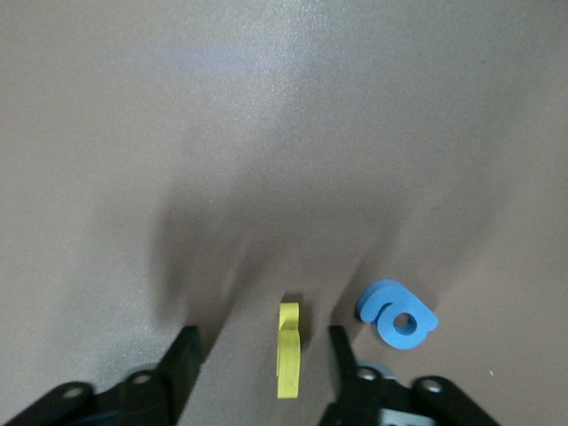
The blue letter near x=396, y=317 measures 23 millimetres across.
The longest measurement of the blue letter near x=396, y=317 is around 35 millimetres.
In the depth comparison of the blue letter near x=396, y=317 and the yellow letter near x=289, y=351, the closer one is the yellow letter.
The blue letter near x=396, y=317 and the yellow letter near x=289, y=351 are 54 millimetres apart.
